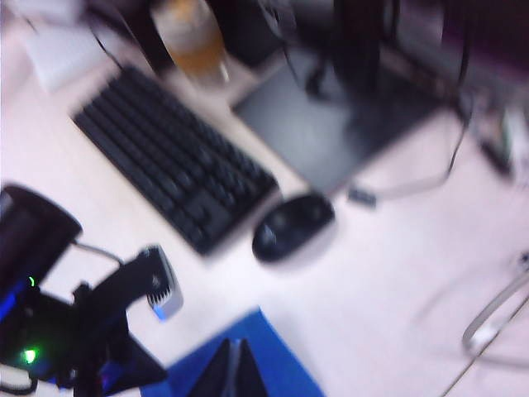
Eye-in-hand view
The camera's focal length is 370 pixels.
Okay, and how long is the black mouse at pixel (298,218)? about 10.9 cm
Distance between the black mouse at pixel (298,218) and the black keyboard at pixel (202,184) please about 14.0 cm
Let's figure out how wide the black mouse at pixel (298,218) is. about 5.5 cm
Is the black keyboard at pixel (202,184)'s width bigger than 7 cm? yes
